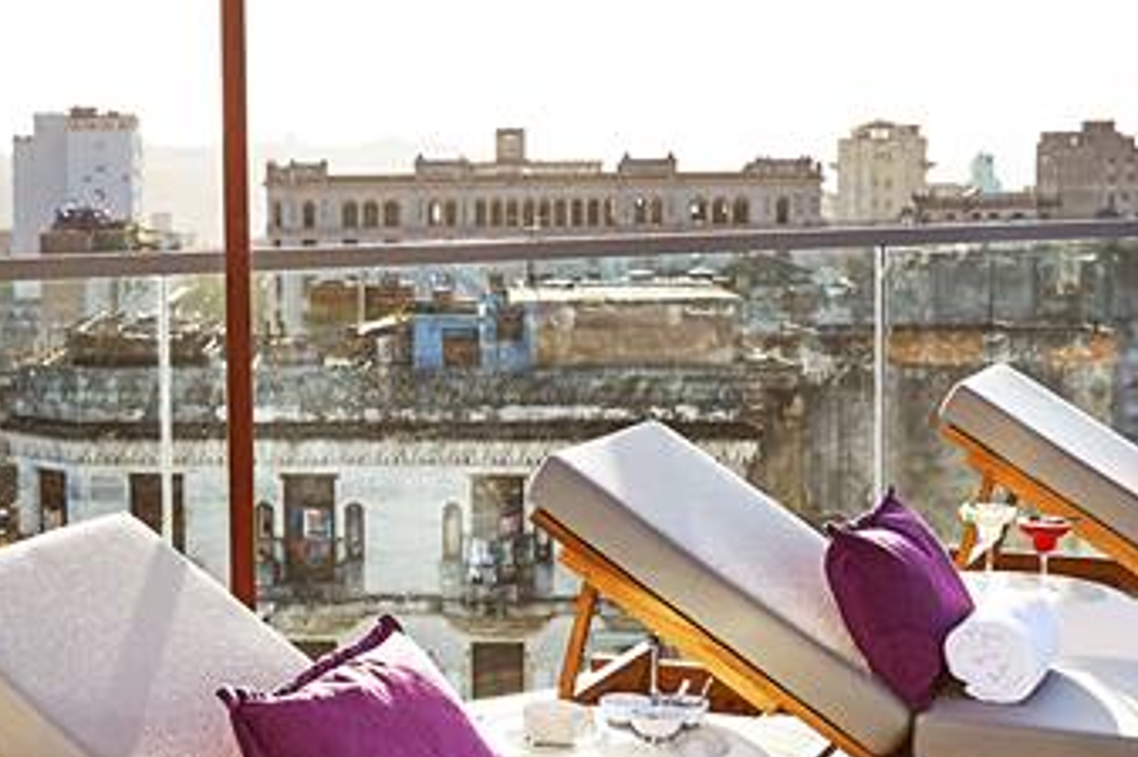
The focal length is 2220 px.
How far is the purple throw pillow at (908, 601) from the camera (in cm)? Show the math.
Endpoints: (831, 524), (927, 707)
Actual size ≈ 33.7 cm
Size in pixels = √((927 − 831)² + (707 − 524)²) = 207 px
Distance from the camera = focal length × actual size / size in pixels = 2220 × 33.7 / 207 = 361.4 cm
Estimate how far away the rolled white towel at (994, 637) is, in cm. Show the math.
Endpoints: (1001, 584), (1001, 705)
Actual size ≈ 19.2 cm
Size in pixels = 705 − 584 = 121 px
Distance from the camera = focal length × actual size / size in pixels = 2220 × 19.2 / 121 = 352.3 cm
